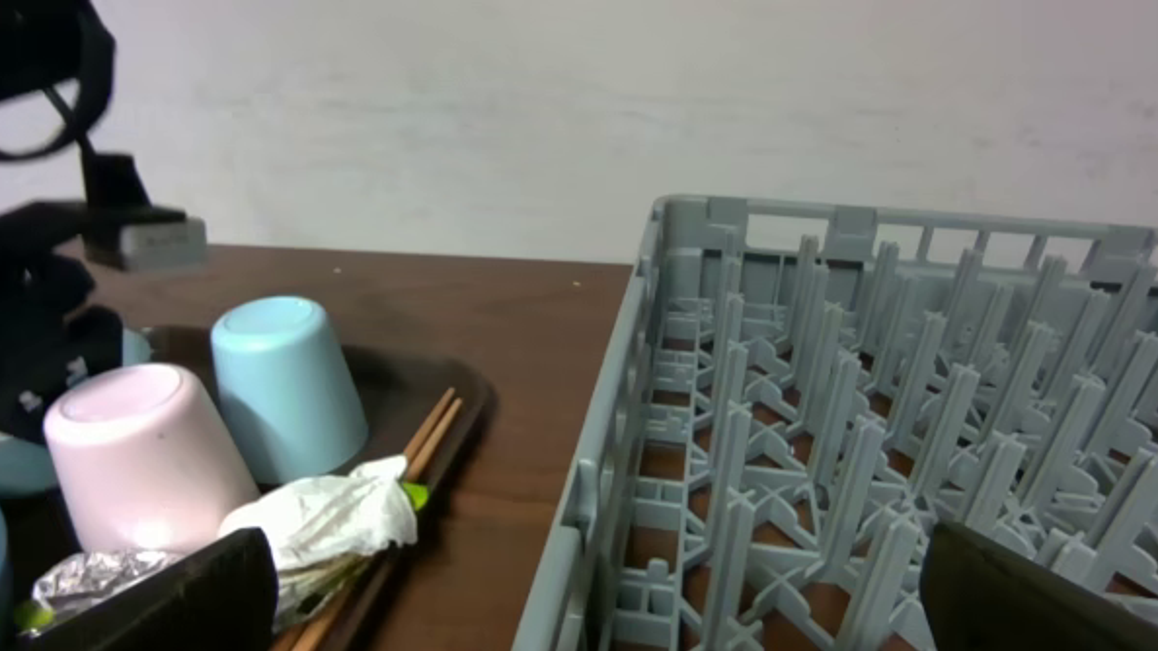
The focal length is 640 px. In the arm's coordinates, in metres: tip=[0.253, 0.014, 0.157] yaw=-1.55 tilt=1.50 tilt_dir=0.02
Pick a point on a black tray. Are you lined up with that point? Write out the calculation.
Black tray: pixel (404, 381)
Going straight down, the gripper lands: below the picture
Gap right in the picture ≈ -0.136 m
Gap up in the picture ≈ 0.297 m
Picture right, in the arm's axes = (cos(yaw), sin(yaw)) = (cos(-1.55), sin(-1.55)) = (0.021, -1.000)
Picture up, in the arm's axes = (-sin(yaw), cos(yaw)) = (1.000, 0.021)
Move = gap right * picture right + gap up * picture up = -0.136 * (0.021, -1.000) + 0.297 * (1.000, 0.021) = (0.294, 0.142) m
Target = tip + move = (0.253, 0.014) + (0.294, 0.142) = (0.547, 0.156) m
Length of the move = sqrt(0.294^2 + 0.142^2) = 0.326 m
Lined up (within 0.02 m)? 0.326 >= 0.02, so no
